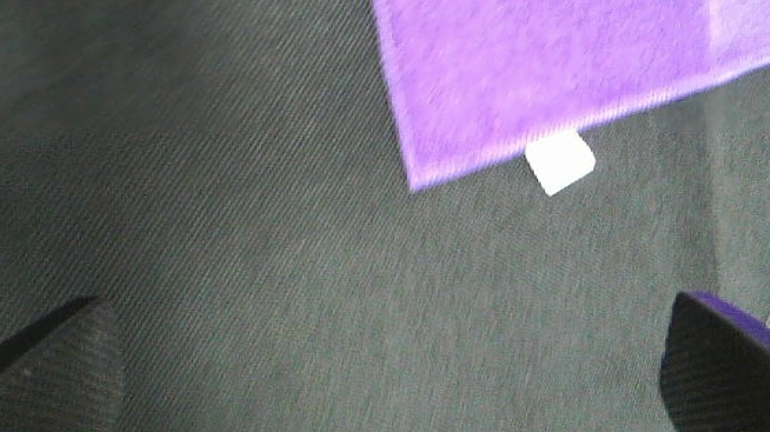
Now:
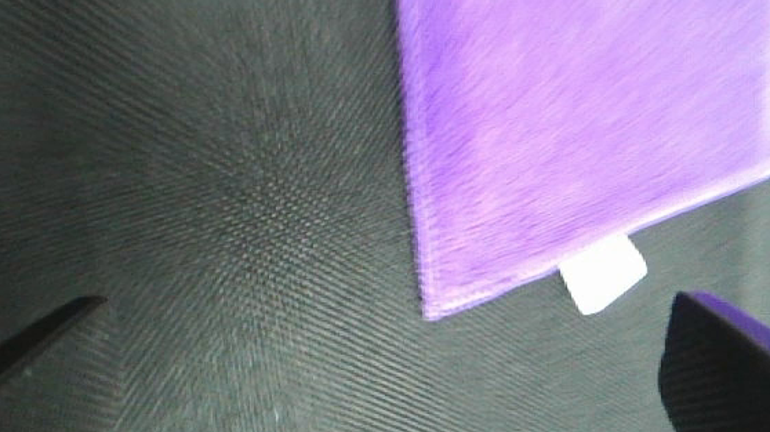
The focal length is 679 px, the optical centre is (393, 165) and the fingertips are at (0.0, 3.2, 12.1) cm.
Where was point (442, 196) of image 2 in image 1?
[412, 91]
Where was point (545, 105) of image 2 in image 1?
[495, 23]
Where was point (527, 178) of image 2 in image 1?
[486, 81]
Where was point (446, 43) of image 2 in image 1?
out of view
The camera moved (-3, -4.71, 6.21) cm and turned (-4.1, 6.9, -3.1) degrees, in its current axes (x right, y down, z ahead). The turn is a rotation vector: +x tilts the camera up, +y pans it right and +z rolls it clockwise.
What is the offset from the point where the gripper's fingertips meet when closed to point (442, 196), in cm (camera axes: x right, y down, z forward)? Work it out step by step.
Same point in image 1: (412, 91)
Lens distortion: small
With the camera's turn undone = (412, 91) rotated by (4.1, -6.9, 3.1) degrees = (335, 40)
Parallax in y = 40 − 196 = -156 px
Pixels from centre = 40 − 165 = -125 px
Depth = (focal length × move down − pixels from centre × move ahead) / parallax = (679 × (-4.71) − (-125) × 6.21) / (-156) = (-3198.09 − (-776.25)) / (-156) = -2421.84 / (-156) = 15.5 cm
Right of the camera = (x − centre x) × depth / focal length = (442 − 393) × 15.5 / 679 = 1.1 cm
Down from the camera = (y − centre y) × depth / focal length = (196 − 165) × 15.5 / 679 = 0.7 cm
From the fingertips = (right, down, depth) − fingertips = (1.1, 0.7, 15.5) − (0.0, 3.2, 12.1) = (1.1, -2.5, 3.4) cm
Is that point where the fingertips would close? no
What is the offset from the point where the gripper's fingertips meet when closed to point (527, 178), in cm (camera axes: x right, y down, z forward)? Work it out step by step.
Same point in image 1: (486, 81)
Lens distortion: small
With the camera's turn undone = (486, 81) rotated by (4.1, -6.9, 3.1) degrees = (410, 35)
Parallax in y = 35 − 178 = -143 px
Pixels from centre = 35 − 165 = -130 px
Depth = (focal length × move down − pixels from centre × move ahead) / parallax = (679 × (-4.71) − (-130) × 6.21) / (-143) = (-3198.09 − (-807.3)) / (-143) = -2390.79 / (-143) = 16.7 cm
Right of the camera = (x − centre x) × depth / focal length = (527 − 393) × 16.7 / 679 = 3.3 cm
Down from the camera = (y − centre y) × depth / focal length = (178 − 165) × 16.7 / 679 = 0.3 cm
From the fingertips = (right, down, depth) − fingertips = (3.3, 0.3, 16.7) − (0.0, 3.2, 12.1) = (3.3, -2.9, 4.6) cm
Is that point where the fingertips would close? no
